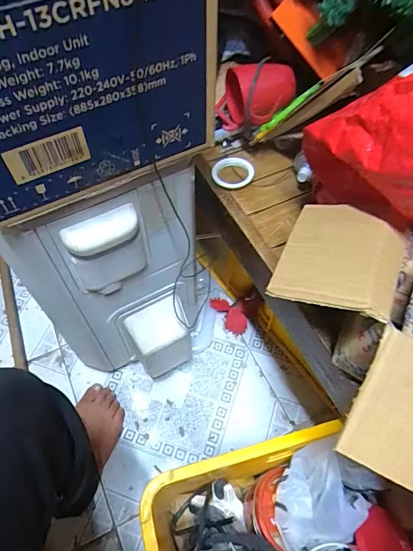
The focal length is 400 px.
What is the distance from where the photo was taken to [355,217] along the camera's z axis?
1.486 ft

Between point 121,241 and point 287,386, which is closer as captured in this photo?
point 121,241

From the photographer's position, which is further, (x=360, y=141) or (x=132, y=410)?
(x=132, y=410)

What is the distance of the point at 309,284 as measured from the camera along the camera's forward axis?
1.375 feet

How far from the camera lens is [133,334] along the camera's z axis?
741 mm

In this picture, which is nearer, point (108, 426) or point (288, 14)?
point (288, 14)

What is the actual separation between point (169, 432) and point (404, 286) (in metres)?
0.593

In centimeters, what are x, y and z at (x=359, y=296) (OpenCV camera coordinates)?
(14.9, 2.0, 38.8)

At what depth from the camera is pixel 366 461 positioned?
0.372 m

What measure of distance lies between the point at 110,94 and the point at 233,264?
0.586 metres

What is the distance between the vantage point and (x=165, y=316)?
742 mm

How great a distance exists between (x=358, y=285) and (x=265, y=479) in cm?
41.0

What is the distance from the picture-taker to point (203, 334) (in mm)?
958

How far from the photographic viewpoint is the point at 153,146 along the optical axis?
1.468 feet

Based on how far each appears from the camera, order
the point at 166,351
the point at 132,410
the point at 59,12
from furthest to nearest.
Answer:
the point at 132,410 → the point at 166,351 → the point at 59,12

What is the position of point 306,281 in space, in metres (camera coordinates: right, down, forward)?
(0.106, 0.007, 0.423)

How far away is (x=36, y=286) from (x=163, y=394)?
415 millimetres

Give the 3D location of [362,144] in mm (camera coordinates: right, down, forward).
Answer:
(159, -133, 404)

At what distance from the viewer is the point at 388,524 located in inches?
23.79

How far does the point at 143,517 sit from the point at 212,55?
57.9 centimetres

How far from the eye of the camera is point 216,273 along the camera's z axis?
0.990 m

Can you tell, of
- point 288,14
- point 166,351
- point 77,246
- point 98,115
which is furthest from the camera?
point 166,351

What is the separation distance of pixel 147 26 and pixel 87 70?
0.064 meters
